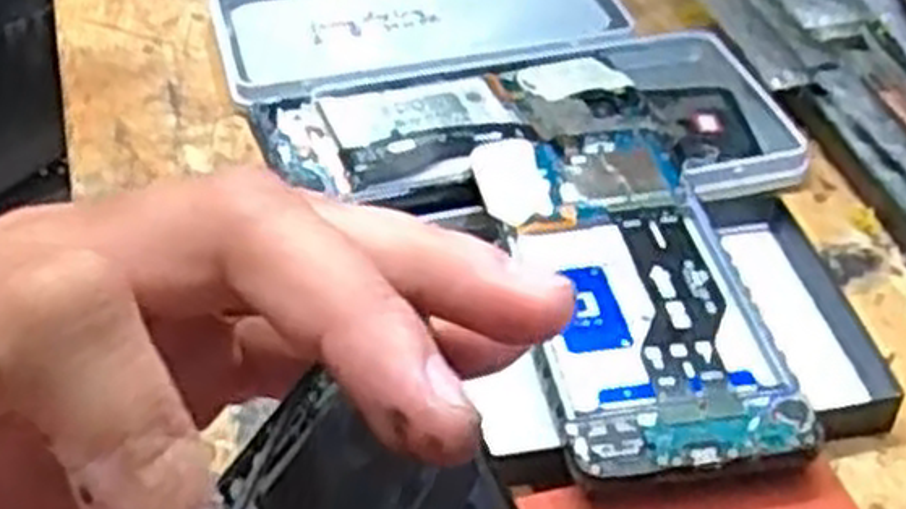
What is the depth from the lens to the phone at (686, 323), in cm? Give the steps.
Edge pixels: (649, 194), (710, 476)
True size parallel to the image plane ≈ 9.5 cm
Apparent size = √((710 − 649)² + (476 − 194)²) = 289 px
Focal length ≈ 1220 px
Depth = focal length × true size ÷ apparent size = 1220 × 9.5 ÷ 289 = 40.1 cm
